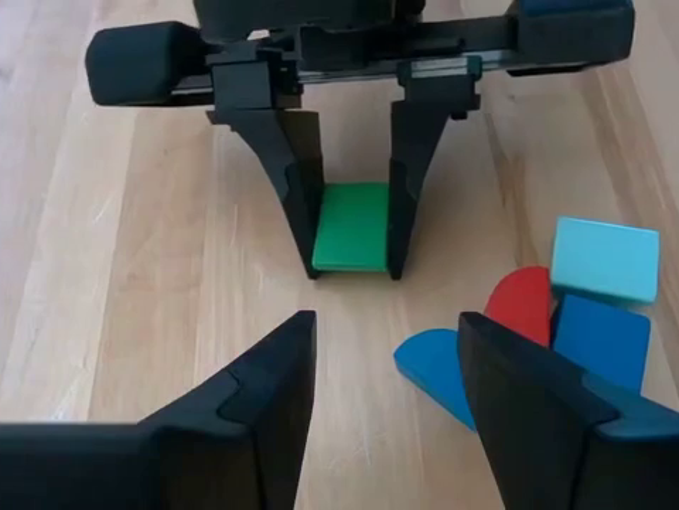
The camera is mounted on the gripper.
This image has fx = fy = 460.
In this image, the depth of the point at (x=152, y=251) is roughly 9 in.
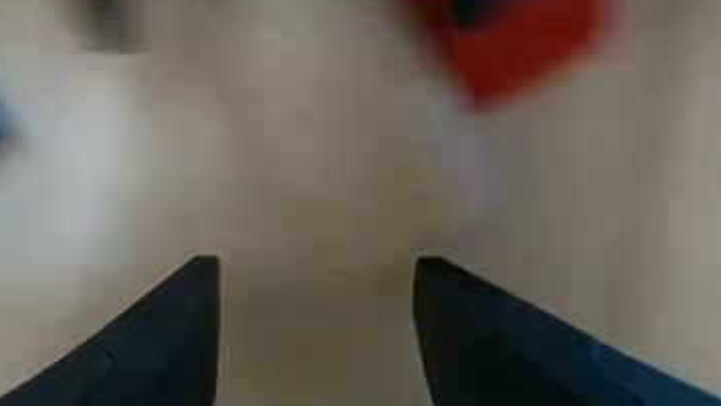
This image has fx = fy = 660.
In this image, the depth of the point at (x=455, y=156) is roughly 5 in.
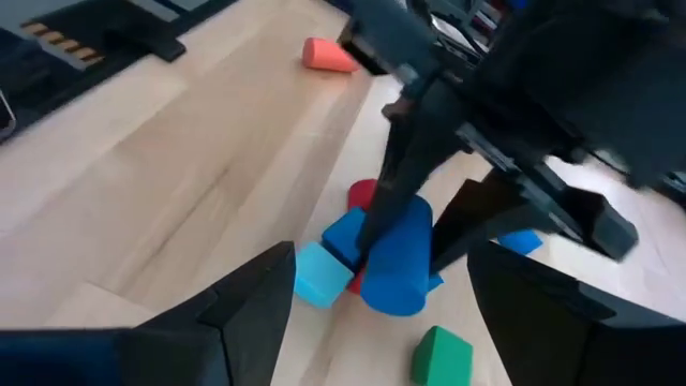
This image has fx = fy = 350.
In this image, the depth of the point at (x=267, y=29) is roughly 16 in.
